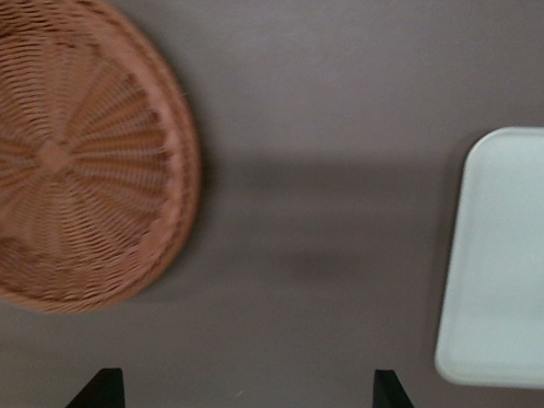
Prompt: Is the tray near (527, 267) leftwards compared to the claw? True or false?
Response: False.

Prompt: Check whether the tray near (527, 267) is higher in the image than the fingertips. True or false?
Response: True.

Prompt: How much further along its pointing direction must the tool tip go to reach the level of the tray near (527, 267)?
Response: Around 25.0 centimeters.

